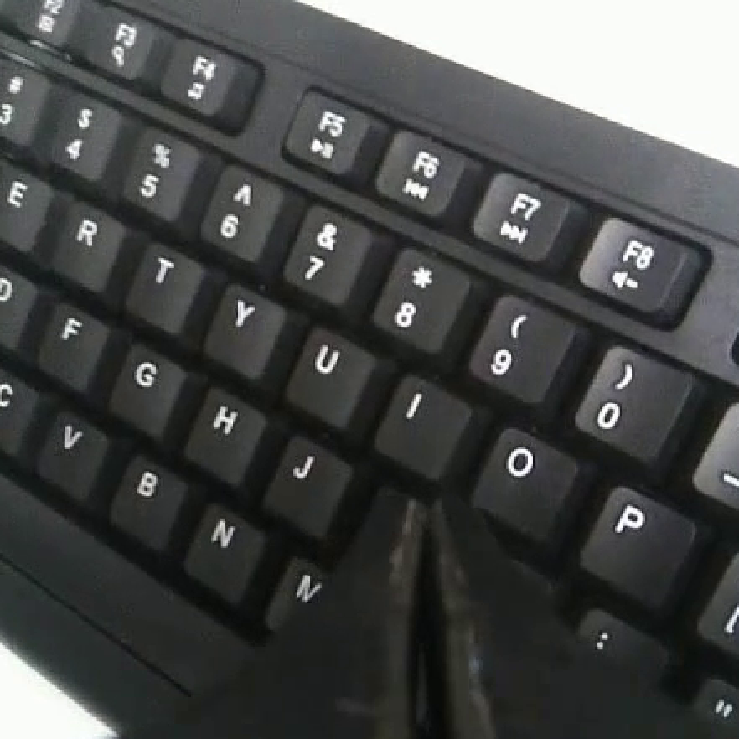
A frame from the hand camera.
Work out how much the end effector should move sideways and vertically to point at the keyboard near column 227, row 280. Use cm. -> 4 cm to the left and 3 cm up
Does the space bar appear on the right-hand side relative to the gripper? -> No
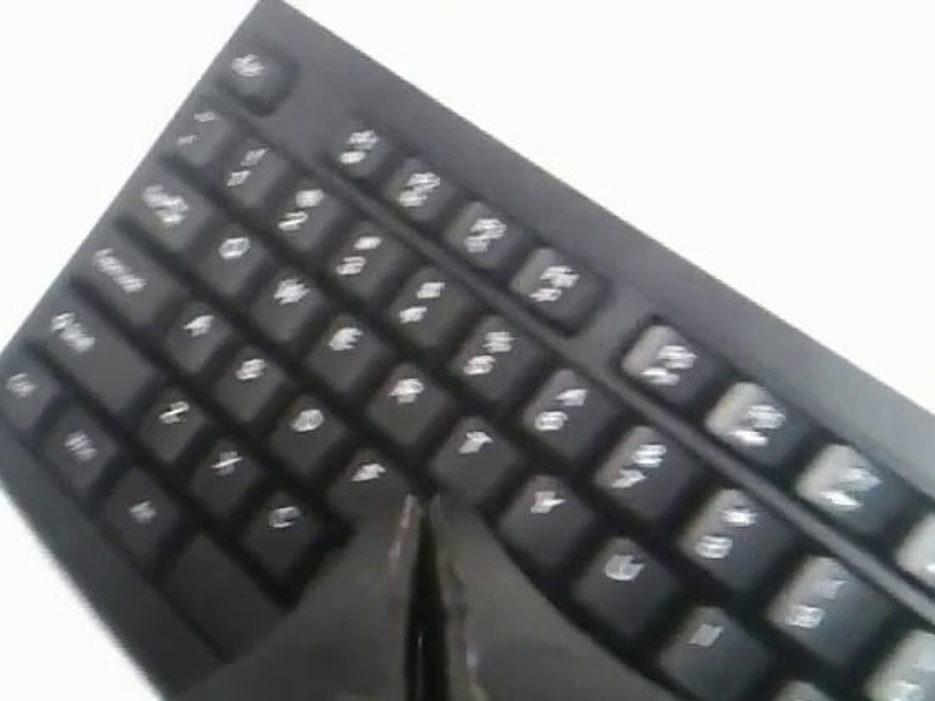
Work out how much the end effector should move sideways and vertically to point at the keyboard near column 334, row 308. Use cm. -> 2 cm to the left and 2 cm up
